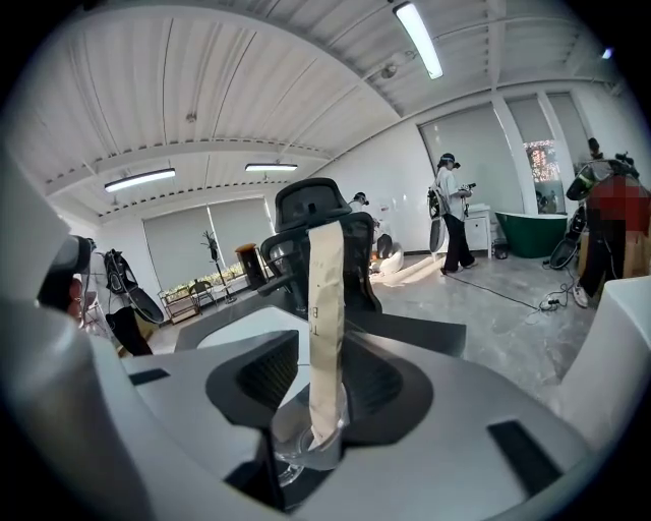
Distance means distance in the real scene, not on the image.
The Euclidean distance from the spot at (435, 339) to the spot at (340, 152) measures 13.5 ft.
The camera sees the spot at (435, 339) at a depth of 0.7 ft.
The vector from the spot at (378, 128) to the spot at (385, 285) has a length of 10.3 ft.
The distance from the camera to the spot at (385, 285) is 7.0 ft.
